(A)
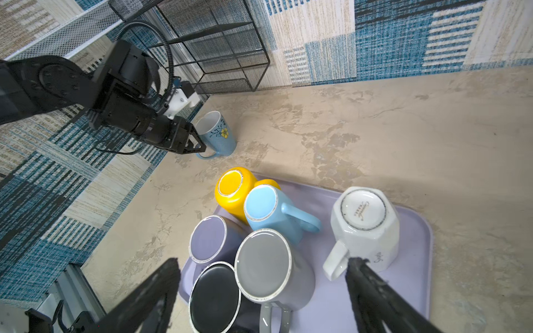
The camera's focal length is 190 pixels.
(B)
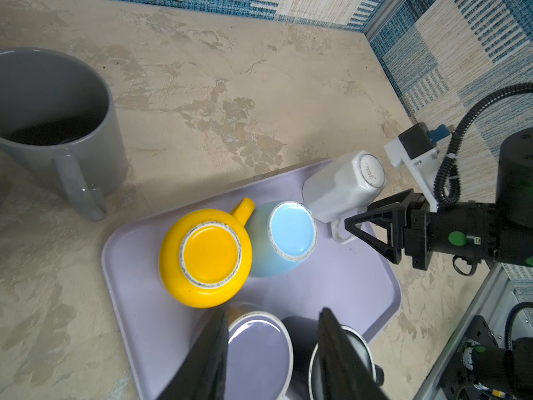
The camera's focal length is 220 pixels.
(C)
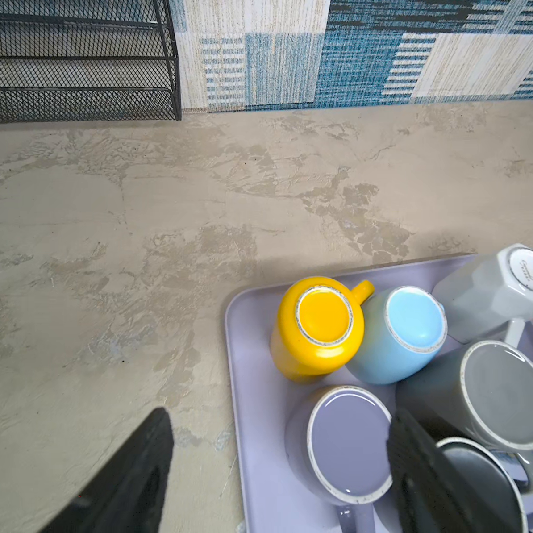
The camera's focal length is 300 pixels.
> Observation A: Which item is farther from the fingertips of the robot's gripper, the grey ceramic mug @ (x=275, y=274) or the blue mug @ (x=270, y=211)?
blue mug
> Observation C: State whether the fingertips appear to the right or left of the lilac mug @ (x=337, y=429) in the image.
left
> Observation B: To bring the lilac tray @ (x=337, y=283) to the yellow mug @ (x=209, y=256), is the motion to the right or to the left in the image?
left
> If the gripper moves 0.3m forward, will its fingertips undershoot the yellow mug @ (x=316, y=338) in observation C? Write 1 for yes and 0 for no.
0
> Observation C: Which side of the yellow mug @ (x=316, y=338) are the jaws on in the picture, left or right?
left
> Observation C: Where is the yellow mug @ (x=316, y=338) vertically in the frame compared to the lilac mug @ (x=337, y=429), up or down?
up
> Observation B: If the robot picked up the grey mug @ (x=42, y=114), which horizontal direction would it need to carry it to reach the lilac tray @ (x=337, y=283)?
right
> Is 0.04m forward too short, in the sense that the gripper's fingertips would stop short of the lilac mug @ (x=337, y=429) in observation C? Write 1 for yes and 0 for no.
1
